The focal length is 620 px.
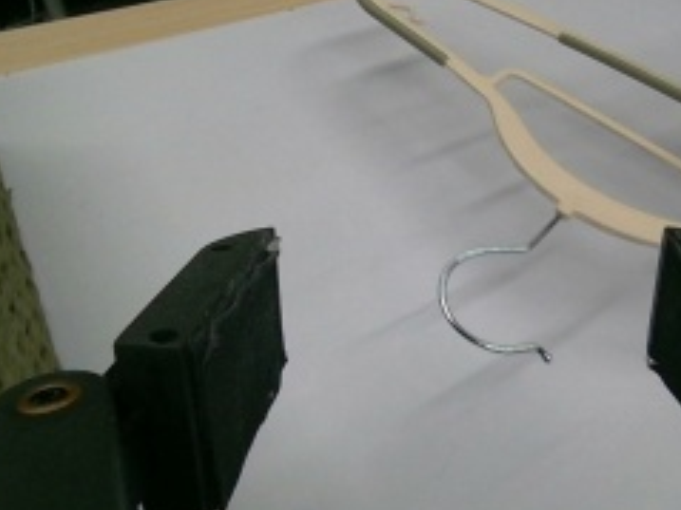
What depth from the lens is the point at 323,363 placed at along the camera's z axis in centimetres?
26.7

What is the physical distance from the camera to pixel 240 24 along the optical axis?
47.3 cm

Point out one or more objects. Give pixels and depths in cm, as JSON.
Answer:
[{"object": "hook", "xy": [443, 292], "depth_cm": 29.3}]

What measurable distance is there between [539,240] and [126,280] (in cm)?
20.1

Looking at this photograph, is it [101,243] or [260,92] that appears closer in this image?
[101,243]

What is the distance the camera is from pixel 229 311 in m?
0.085

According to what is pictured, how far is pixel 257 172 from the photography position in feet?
1.163

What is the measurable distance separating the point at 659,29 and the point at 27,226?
472 millimetres

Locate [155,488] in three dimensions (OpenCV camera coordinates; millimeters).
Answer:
(-23, 29, 80)

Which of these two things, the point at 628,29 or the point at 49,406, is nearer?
the point at 49,406

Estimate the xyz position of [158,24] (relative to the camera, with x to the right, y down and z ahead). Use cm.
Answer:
(-13.5, -17.4, 49.5)

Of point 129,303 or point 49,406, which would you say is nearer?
point 49,406

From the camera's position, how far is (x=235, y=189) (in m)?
0.346

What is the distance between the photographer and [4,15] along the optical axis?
6.034 ft

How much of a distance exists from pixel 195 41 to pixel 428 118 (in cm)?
17.9

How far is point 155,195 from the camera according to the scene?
342 millimetres

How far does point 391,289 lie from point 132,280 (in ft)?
0.391

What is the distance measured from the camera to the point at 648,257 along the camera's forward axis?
30.9cm
